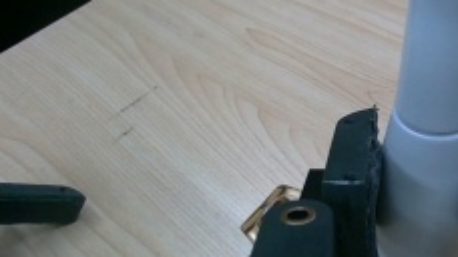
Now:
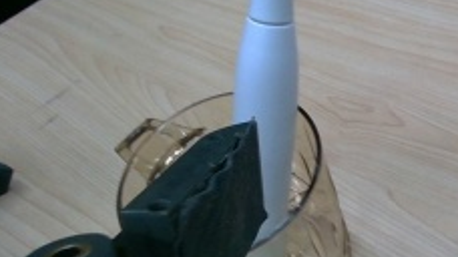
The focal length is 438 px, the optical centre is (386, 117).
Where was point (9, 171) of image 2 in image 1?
[81, 199]
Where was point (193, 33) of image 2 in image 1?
[287, 40]
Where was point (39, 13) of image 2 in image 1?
[113, 1]
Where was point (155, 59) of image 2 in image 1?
[244, 68]
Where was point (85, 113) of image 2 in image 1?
[164, 128]
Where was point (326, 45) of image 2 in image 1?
hidden
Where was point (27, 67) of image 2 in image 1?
[99, 64]
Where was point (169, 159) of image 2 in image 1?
hidden
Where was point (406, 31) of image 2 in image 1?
out of view
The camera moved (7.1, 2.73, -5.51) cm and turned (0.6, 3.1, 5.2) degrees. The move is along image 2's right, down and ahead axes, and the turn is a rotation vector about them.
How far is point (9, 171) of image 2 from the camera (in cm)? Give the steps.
Match in image 1: (81, 199)
Lens distortion: too large to triangulate
Depth ≈ 28.3 cm
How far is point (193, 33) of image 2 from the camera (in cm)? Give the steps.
Match in image 1: (287, 40)
Lens distortion: small
Without the rotation = (287, 40) rotated by (-0.6, -3.1, -5.2) degrees = (255, 54)
Disparity in x = 255 − 193 = 62 px
Pixels from centre = 255 − 386 = -131 px
Depth = (focal length × move right − pixels from centre × move ahead) ÷ disparity = (438 × 7.1 − (-131) × (-5.51)) ÷ 62 = (3109.8 − 721.81) ÷ 62 = 2387.99 ÷ 62 = 38.5 cm
